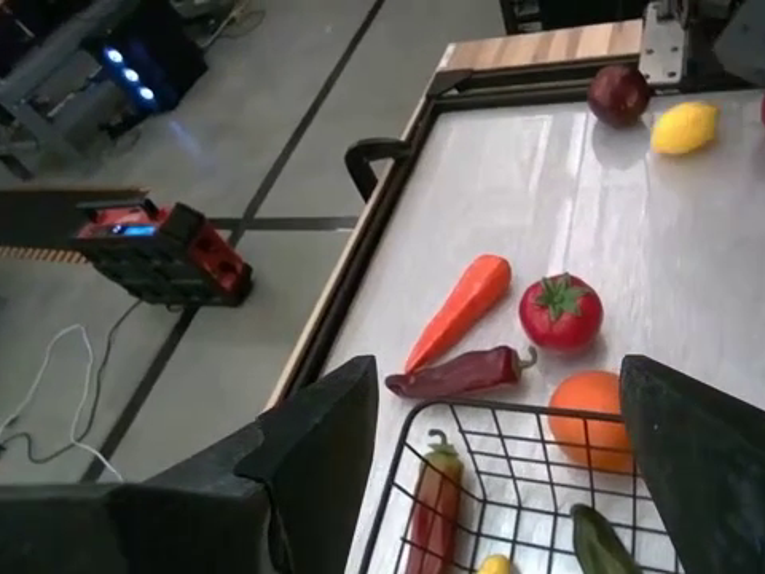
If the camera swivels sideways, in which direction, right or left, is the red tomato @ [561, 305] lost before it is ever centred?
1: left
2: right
1: left
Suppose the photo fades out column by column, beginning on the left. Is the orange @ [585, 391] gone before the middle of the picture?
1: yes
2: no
2: no
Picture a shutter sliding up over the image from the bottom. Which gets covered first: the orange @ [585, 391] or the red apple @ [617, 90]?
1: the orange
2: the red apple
1: the orange
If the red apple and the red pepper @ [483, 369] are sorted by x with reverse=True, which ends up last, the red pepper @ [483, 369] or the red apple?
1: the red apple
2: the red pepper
2: the red pepper
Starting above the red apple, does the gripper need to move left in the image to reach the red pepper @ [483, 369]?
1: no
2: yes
2: yes
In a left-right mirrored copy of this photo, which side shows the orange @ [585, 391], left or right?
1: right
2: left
2: left
